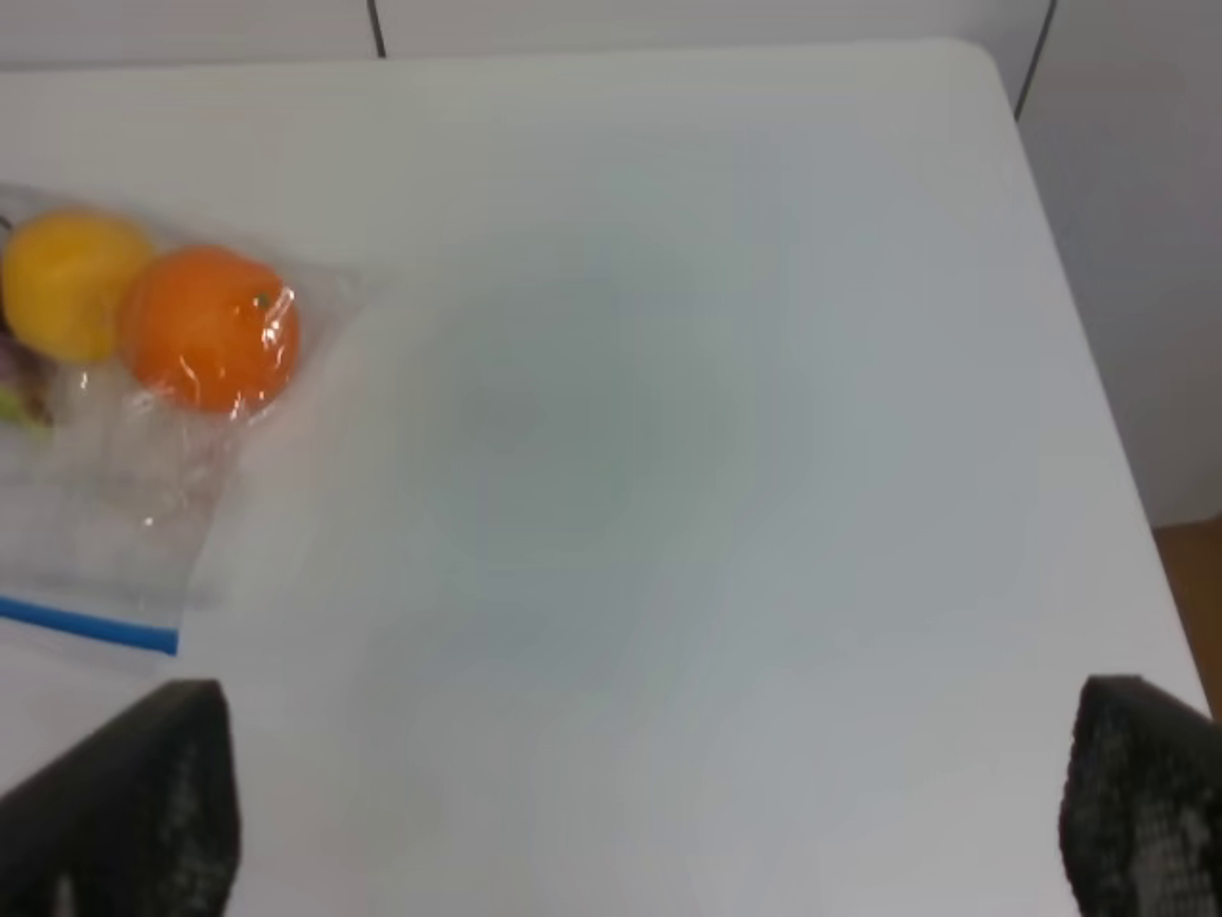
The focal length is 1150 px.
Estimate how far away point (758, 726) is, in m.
0.459
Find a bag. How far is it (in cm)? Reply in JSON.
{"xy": [115, 497], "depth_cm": 51.8}
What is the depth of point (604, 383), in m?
0.550
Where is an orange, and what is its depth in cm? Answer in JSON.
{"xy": [216, 325], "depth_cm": 50.2}
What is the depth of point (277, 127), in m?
0.638
